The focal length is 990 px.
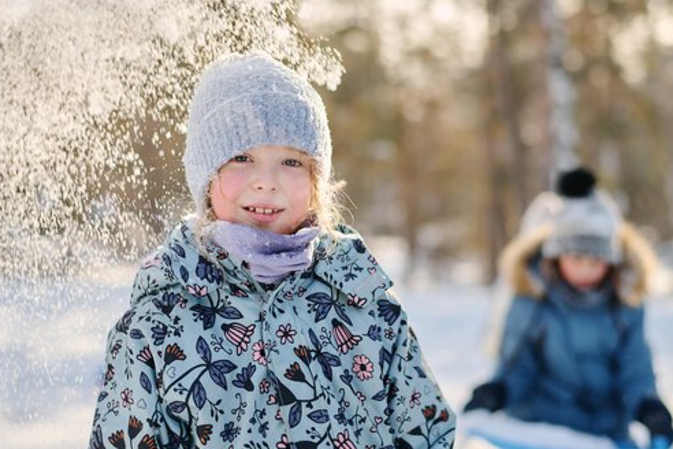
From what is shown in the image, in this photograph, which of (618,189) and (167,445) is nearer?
(167,445)

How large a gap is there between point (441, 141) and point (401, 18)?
30.3 ft

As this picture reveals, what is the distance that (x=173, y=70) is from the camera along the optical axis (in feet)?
6.76

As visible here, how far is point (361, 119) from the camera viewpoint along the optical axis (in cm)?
2242

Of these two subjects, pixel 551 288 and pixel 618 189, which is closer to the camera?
pixel 551 288

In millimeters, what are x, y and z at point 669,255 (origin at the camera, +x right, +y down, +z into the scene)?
(10332, 955, 30886)

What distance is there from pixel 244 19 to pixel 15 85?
49 centimetres

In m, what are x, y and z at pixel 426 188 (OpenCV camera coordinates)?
(2.92, -1.18, 32.40)

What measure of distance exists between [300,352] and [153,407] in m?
0.28

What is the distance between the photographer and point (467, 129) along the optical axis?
29.1m

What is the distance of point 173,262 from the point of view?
181 centimetres

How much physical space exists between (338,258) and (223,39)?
0.54 metres

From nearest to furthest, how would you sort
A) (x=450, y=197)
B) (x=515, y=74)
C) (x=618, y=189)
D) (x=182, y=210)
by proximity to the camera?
(x=182, y=210) → (x=515, y=74) → (x=618, y=189) → (x=450, y=197)

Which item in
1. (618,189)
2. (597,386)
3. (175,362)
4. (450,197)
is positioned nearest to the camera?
(175,362)

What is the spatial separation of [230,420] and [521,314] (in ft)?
8.86

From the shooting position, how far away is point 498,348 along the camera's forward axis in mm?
4384

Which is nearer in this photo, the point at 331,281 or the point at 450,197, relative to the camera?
the point at 331,281

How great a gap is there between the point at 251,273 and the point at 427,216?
3266 centimetres

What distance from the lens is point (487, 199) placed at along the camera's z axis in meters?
25.5

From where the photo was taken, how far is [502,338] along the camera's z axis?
4329 mm

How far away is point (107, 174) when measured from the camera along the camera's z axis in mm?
2001

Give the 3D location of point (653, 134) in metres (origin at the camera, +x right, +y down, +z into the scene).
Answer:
(8.84, -2.50, 27.77)

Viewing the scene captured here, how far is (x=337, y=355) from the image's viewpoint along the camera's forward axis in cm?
187
